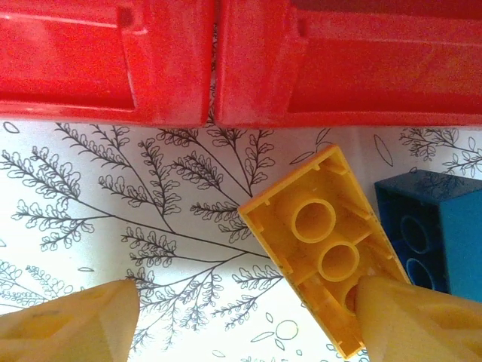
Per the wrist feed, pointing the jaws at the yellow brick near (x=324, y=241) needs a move up.
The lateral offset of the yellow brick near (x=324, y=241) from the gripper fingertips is 2.3 cm to the right.
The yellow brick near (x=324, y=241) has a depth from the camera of 8.9 cm.
